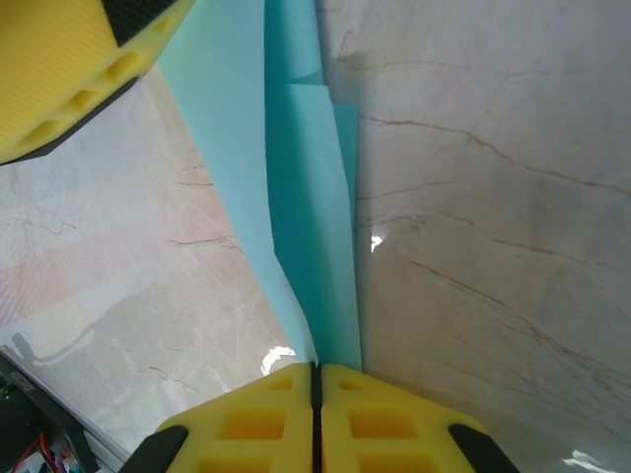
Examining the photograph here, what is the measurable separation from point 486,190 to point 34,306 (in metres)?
0.28

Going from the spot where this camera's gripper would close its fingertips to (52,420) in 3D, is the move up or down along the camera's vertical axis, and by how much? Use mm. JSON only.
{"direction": "down", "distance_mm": 112}

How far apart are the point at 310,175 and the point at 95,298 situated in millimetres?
146

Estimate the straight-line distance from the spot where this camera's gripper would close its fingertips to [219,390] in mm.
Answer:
57

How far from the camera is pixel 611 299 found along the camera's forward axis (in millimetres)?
54

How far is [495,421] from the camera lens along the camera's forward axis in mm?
73

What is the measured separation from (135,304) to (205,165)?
3.29 inches

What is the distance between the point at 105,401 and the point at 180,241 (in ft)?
0.56

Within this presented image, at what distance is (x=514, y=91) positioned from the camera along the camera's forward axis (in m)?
0.05

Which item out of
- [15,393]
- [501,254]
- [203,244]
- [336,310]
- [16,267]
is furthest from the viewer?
[15,393]

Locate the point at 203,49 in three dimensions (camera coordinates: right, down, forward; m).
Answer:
(-0.022, -0.038, 0.078)

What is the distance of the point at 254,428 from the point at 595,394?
0.186ft

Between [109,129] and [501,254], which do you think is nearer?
[501,254]

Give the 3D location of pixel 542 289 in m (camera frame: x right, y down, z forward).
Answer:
(0.036, 0.008, 0.059)

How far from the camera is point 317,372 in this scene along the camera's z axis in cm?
8.2

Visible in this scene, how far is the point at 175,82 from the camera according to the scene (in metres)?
0.09

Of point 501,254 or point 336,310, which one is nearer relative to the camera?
point 501,254

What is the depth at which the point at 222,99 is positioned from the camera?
8.1 cm

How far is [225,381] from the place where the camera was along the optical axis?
0.13 metres

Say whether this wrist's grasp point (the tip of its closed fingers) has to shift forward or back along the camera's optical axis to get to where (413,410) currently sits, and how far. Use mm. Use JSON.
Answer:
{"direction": "back", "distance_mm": 26}

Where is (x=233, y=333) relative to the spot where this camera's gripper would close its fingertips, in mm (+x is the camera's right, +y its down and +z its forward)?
(-25, -6, 23)

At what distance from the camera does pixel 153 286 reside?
13.6cm

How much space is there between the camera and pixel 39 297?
0.23 meters

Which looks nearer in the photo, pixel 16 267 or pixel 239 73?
pixel 239 73

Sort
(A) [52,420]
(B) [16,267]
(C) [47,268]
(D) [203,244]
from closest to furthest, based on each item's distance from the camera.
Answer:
(D) [203,244]
(C) [47,268]
(B) [16,267]
(A) [52,420]

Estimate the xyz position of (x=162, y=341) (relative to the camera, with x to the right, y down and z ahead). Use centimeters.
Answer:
(-5.7, 4.0, 14.9)
